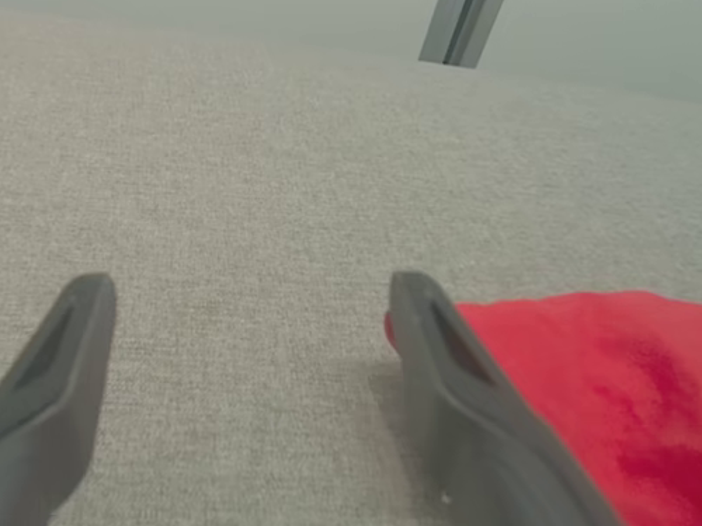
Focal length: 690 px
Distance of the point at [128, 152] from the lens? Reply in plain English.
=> The point at [128, 152] is at a depth of 10.2 in.
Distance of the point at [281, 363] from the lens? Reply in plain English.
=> The point at [281, 363] is at a depth of 7.7 in.
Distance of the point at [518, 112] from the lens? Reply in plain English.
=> The point at [518, 112] is at a depth of 14.9 in.
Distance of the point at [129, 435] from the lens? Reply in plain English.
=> The point at [129, 435] is at a depth of 6.6 in.
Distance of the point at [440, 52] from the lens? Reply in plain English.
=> The point at [440, 52] is at a depth of 28.6 in.
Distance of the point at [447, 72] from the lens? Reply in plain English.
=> The point at [447, 72] is at a depth of 16.5 in.
